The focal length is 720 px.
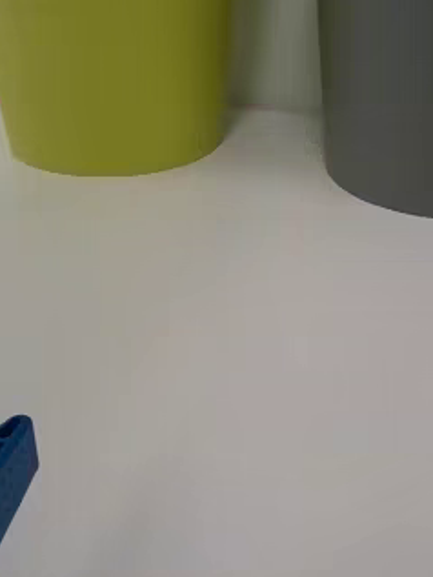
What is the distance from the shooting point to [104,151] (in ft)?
1.550

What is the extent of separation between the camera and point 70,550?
0.771 ft

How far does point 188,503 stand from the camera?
248mm

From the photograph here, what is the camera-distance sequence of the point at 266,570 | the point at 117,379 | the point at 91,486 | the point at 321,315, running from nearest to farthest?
the point at 266,570 < the point at 91,486 < the point at 117,379 < the point at 321,315

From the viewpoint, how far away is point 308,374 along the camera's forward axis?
0.302m

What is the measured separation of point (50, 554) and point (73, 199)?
261 millimetres

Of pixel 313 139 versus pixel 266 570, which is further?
pixel 313 139

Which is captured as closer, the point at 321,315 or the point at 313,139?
the point at 321,315

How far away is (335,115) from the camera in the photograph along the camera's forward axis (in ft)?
1.446

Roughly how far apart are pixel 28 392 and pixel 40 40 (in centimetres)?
23.5

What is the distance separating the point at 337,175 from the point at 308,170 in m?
0.031

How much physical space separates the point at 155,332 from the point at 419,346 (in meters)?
0.119

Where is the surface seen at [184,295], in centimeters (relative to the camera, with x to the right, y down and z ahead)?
(-1.5, 0.3, 35.6)

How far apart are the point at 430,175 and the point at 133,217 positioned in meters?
0.178

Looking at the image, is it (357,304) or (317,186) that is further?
(317,186)

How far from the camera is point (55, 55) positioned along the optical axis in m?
0.436

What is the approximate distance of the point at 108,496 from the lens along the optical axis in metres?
0.253

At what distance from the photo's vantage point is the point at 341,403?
286 millimetres

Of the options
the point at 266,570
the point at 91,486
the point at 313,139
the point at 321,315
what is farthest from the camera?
the point at 313,139

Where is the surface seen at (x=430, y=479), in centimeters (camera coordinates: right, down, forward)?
(7.5, 6.7, 25.1)

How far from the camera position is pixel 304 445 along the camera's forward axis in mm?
268

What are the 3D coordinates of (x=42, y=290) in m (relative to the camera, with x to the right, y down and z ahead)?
(-0.084, 0.000, 0.365)
